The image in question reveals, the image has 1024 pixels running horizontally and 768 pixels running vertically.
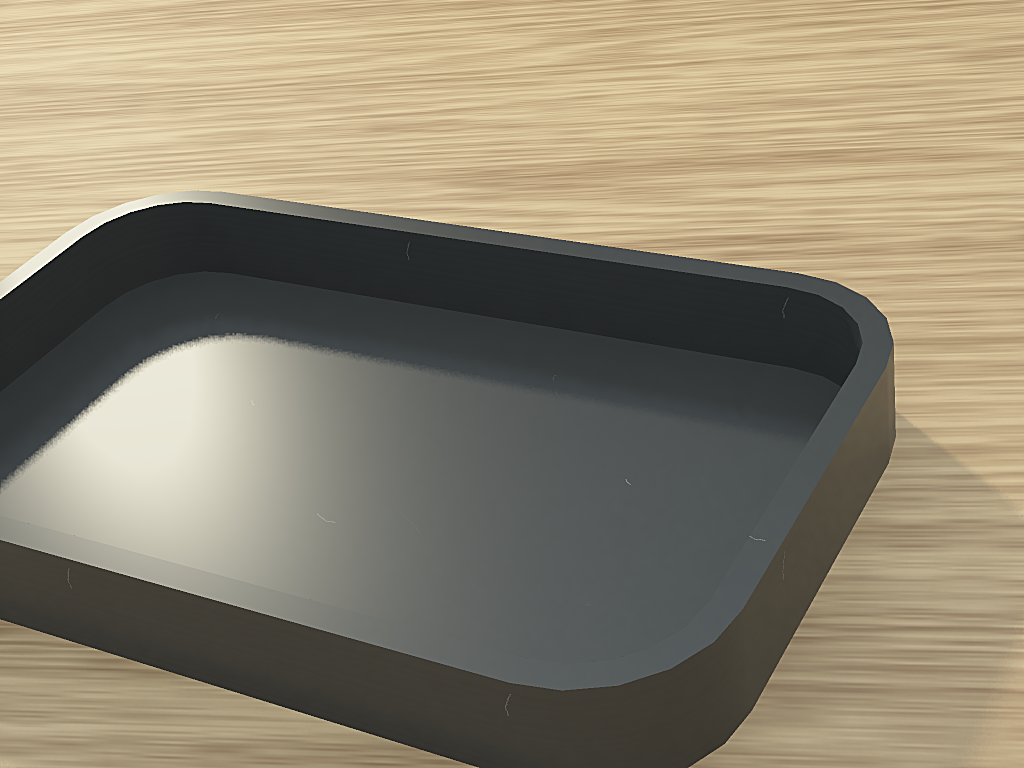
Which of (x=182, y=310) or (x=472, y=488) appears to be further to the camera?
(x=182, y=310)

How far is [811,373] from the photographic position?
1.324 ft

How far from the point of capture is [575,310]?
1.408 feet

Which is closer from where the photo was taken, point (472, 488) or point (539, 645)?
point (539, 645)

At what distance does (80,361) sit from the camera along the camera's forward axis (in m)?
0.456

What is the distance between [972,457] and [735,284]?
0.221ft

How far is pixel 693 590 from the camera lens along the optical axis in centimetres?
34.7

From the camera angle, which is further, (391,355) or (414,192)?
(414,192)

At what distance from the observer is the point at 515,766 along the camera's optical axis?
314 millimetres

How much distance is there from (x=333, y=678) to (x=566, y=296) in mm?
136

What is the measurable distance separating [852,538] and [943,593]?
2.4 centimetres

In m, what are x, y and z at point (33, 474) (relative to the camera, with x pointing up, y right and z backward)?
(-0.022, -0.115, -0.415)

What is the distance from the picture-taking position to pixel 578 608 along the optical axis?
0.348 metres

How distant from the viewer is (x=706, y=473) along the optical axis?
1.240 feet

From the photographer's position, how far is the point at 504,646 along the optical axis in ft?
1.120

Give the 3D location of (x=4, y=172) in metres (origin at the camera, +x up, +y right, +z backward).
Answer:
(0.070, -0.167, -0.569)

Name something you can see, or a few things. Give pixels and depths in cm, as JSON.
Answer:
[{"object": "tray", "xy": [433, 470], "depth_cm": 39.3}]

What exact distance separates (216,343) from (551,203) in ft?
0.352
